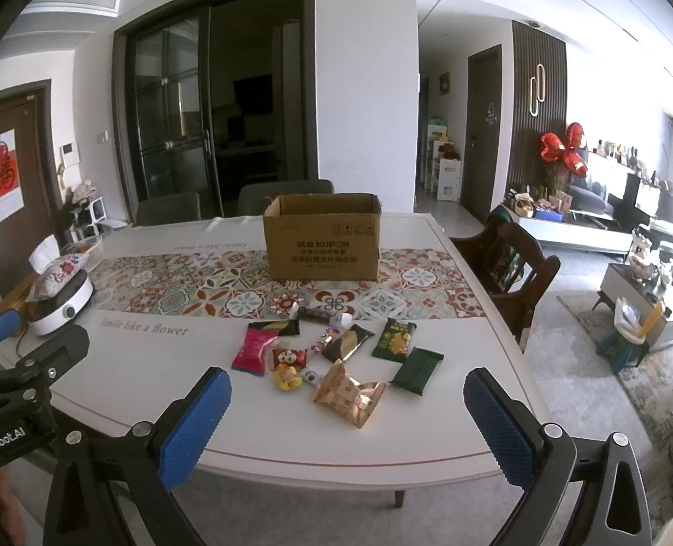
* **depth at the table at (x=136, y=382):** 0.35 m
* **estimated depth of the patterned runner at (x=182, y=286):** 0.61 m
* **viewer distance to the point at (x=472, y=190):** 3.14 m
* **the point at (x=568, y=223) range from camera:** 1.98 m
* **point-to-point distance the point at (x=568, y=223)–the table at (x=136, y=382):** 3.05 m
